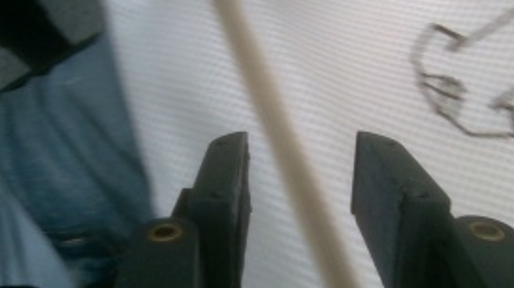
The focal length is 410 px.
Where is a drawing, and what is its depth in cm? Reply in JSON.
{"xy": [488, 72], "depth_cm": 18.0}
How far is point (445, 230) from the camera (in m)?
0.071
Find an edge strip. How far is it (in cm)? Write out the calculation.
Position in the image: (281, 145)
Edge pixels: (272, 153), (300, 142)
Span in pixels = sqrt((300 - 272)**2 + (153 - 142)**2) = 30 px
Actual span ~ 1.4 cm
Distance from the camera = focal length * actual span / span in pixels = 410 * 1.4 / 30 = 19.1 cm
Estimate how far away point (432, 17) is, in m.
0.193
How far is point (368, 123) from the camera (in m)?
0.191
